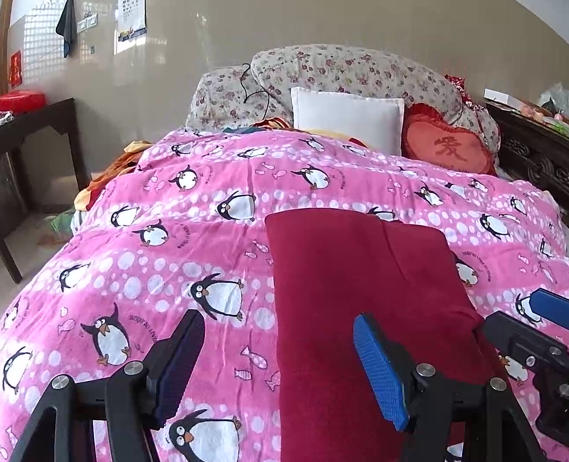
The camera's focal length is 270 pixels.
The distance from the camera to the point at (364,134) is 32in.
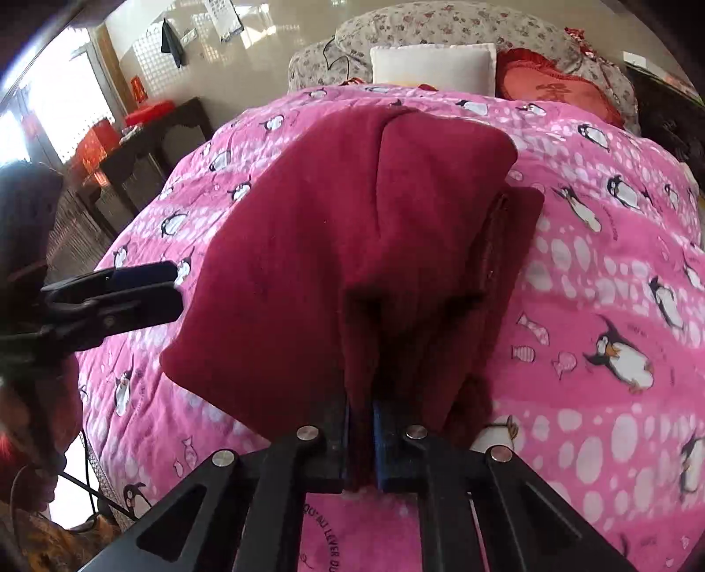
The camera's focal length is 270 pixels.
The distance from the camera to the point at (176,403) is 6in.
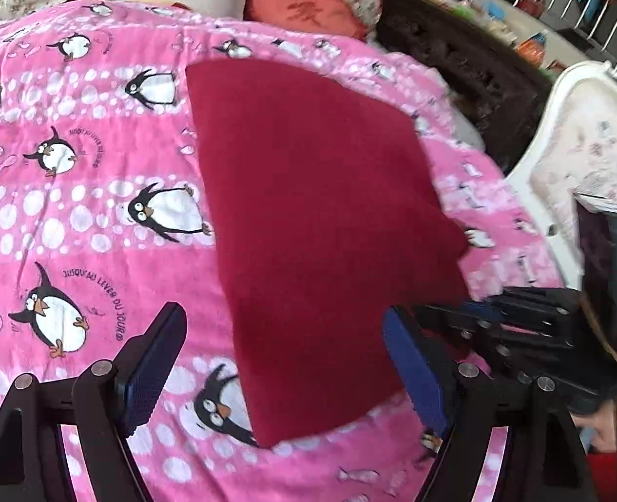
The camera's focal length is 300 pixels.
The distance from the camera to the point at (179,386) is 5in.
